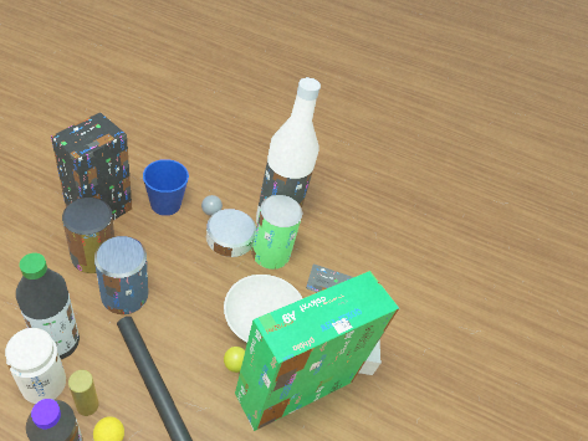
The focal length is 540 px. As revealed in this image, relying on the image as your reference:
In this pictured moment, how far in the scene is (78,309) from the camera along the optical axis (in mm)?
799

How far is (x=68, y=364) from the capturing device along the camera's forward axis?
29.27 inches

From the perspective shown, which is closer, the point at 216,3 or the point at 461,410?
the point at 461,410

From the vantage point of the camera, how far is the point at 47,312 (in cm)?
64.7

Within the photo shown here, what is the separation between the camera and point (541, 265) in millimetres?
1033

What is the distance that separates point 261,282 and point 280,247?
65mm

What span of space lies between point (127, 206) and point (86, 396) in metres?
0.365

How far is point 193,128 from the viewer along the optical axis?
3.635 ft

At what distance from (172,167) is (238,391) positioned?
0.408 metres

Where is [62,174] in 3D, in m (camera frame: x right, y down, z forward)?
(-0.370, -0.074, 0.827)

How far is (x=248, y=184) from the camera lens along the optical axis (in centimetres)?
103.3

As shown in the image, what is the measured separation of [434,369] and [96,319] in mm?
519

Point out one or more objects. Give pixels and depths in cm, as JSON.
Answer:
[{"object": "bottle", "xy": [55, 432], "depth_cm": 59.4}, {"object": "box", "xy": [95, 163], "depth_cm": 79.0}, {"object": "can", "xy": [87, 230], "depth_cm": 76.4}]

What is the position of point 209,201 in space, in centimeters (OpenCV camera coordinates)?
(-14.9, -3.3, 94.0)

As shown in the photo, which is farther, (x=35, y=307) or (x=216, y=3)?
(x=216, y=3)

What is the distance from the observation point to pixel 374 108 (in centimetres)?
125.4

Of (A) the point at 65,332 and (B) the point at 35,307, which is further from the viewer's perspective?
(A) the point at 65,332

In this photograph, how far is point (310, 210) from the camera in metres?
1.018
